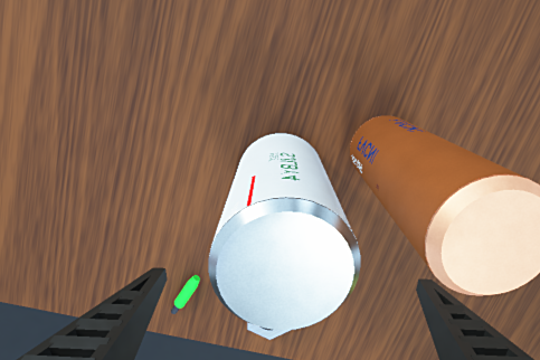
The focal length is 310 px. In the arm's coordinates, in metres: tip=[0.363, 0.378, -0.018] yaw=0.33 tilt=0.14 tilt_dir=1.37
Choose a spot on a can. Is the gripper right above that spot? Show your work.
Can: pixel (283, 239)
Where the gripper would land: (288, 248)
Error right in the image ≈ -0.003 m
Error up in the image ≈ 0.004 m
Image right, in the arm's axes = (cos(yaw), sin(yaw)) = (cos(0.33), sin(0.33)) = (0.946, 0.324)
Image up, in the arm's axes = (-sin(yaw), cos(yaw)) = (-0.324, 0.946)
Move = error right · image right + error up · image up = -0.003 · (0.946, 0.324) + 0.004 · (-0.324, 0.946) = (-0.004, 0.003) m
Target = tip + move = (0.363, 0.378) + (-0.004, 0.003) = (0.359, 0.381) m
Length of the move = √((-0.004)² + 0.003²) = 0.005 m
Lined up (within 0.02 m)? 0.005 < 0.02, so yes
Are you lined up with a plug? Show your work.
Plug: pixel (186, 293)
Where the gripper would land: (288, 248)
Error right in the image ≈ -0.079 m
Error up in the image ≈ -0.120 m
Image right, in the arm's axes = (cos(yaw), sin(yaw)) = (cos(0.33), sin(0.33)) = (0.946, 0.324)
Image up, in the arm's axes = (-sin(yaw), cos(yaw)) = (-0.324, 0.946)
Move = error right · image right + error up · image up = -0.079 · (0.946, 0.324) + (-0.120) · (-0.324, 0.946) = (-0.036, -0.139) m
Target = tip + move = (0.363, 0.378) + (-0.036, -0.139) = (0.327, 0.239) m
Length of the move = √((-0.036)² + (-0.139)²) = 0.144 m
Lined up (within 0.02 m)? 0.144 ≥ 0.02, so no
